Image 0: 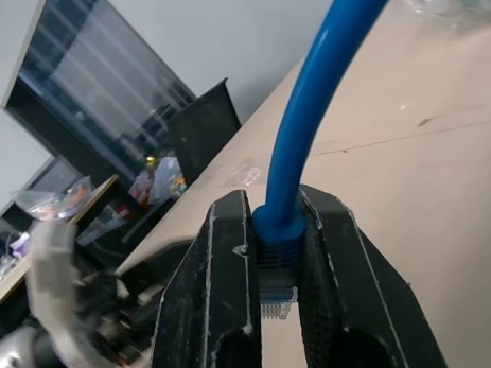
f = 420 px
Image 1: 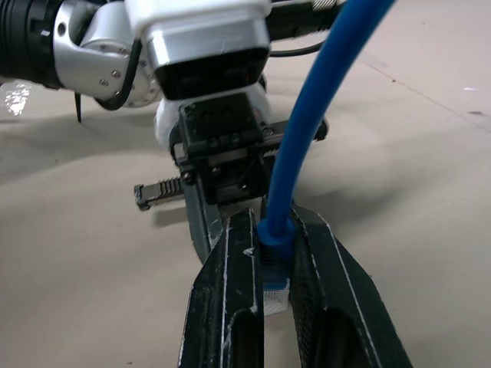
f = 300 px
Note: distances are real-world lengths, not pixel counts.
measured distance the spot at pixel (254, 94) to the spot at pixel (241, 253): 9.3 centimeters
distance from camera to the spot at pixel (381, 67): 31.5 centimeters
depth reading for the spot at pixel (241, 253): 7.0 centimeters
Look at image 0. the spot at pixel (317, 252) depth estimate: 7.2 centimeters
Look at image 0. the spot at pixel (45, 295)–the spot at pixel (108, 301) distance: 4.0 centimeters
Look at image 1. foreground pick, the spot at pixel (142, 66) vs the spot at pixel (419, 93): The spot at pixel (142, 66)
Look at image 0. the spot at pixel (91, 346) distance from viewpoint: 25.8 centimeters
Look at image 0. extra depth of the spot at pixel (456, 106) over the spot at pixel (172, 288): 23.9 centimeters
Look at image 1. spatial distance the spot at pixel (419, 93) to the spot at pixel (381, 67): 6.1 centimeters
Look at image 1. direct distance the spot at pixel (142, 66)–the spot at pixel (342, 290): 18.4 centimeters
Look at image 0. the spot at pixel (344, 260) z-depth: 6.8 centimeters
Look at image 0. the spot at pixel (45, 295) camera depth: 24.1 centimeters
